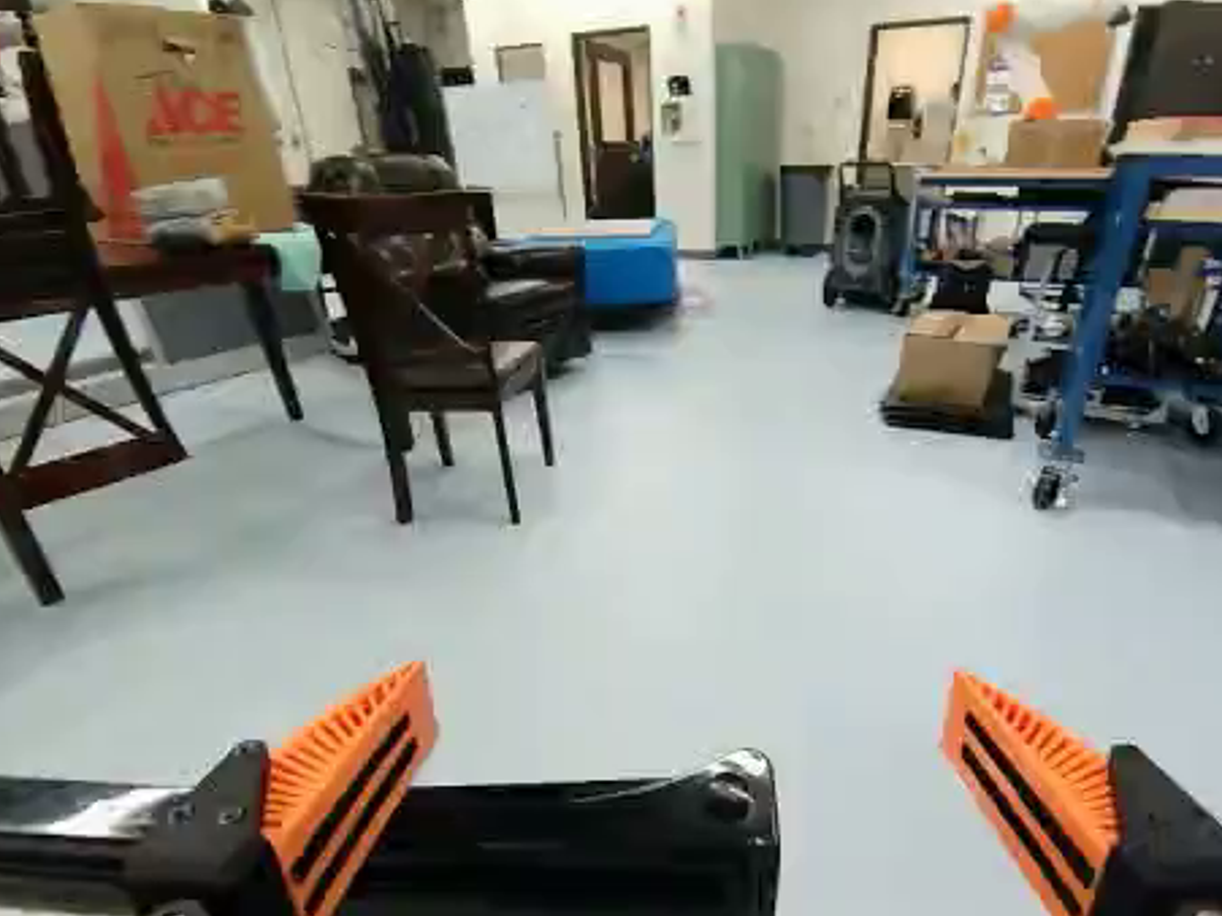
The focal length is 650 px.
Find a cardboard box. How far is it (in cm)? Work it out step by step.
Location: (952, 348)
Edges: (903, 352), (994, 365)
Apparent size = √((994 - 903)² + (365 - 352)²) = 92 px
Physical size ≈ 37.2 cm
Distance = focal length × physical size / apparent size = 650 × 37.2 / 92 = 262.8 cm
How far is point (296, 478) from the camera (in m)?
2.268
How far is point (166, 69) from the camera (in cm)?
182.1
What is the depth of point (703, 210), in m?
6.790
